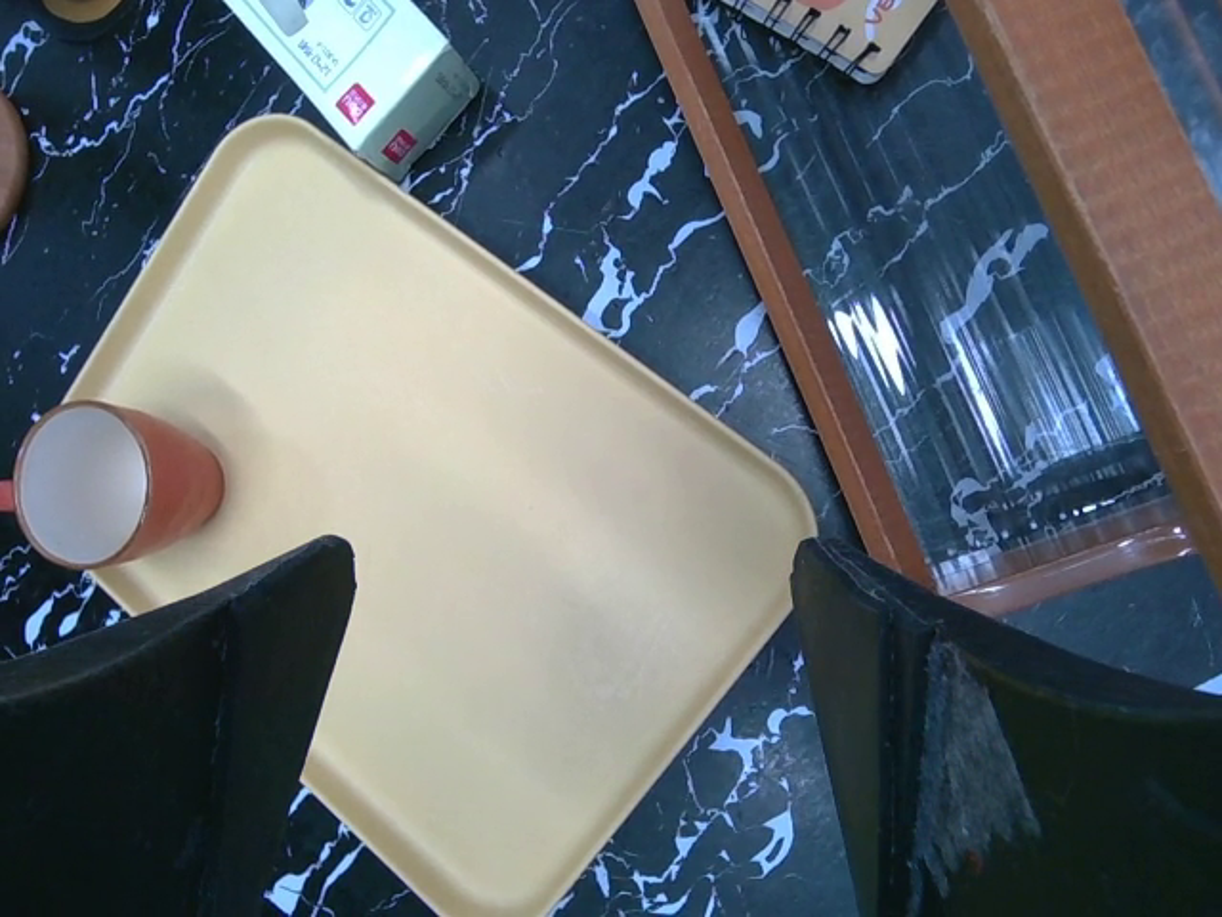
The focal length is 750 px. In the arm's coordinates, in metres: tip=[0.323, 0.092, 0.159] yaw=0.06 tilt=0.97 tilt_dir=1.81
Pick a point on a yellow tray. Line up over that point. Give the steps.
Yellow tray: at (575, 545)
Spot straight below the gripper: (674, 532)
Error right in the image ~ -0.038 m
Error up in the image ~ -0.005 m
Image right, in the arm's axes = (cos(yaw), sin(yaw)) = (cos(0.06), sin(0.06)) = (0.998, 0.060)
Image up, in the arm's axes = (-sin(yaw), cos(yaw)) = (-0.060, 0.998)
Move = error right * image right + error up * image up = -0.038 * (0.998, 0.060) + (-0.005) * (-0.060, 0.998) = (-0.038, -0.007) m
Target = tip + move = (0.323, 0.092) + (-0.038, -0.007) = (0.285, 0.085) m
Distance to move = sqrt((-0.038)**2 + (-0.007)**2) = 0.039 m
Lined up before the move (within 0.02 m)? 0.039 >= 0.02, so no
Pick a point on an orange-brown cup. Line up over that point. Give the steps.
Orange-brown cup: at (111, 482)
Spot straight below the gripper: (674, 532)
Error right in the image ~ -0.204 m
Error up in the image ~ 0.019 m
Image right, in the arm's axes = (cos(yaw), sin(yaw)) = (cos(0.06), sin(0.06)) = (0.998, 0.060)
Image up, in the arm's axes = (-sin(yaw), cos(yaw)) = (-0.060, 0.998)
Move = error right * image right + error up * image up = -0.204 * (0.998, 0.060) + 0.019 * (-0.060, 0.998) = (-0.205, 0.007) m
Target = tip + move = (0.323, 0.092) + (-0.205, 0.007) = (0.118, 0.099) m
Distance to move = sqrt((-0.205)**2 + 0.007**2) = 0.205 m
Lined up before the move (within 0.02 m)? 0.205 >= 0.02, so no
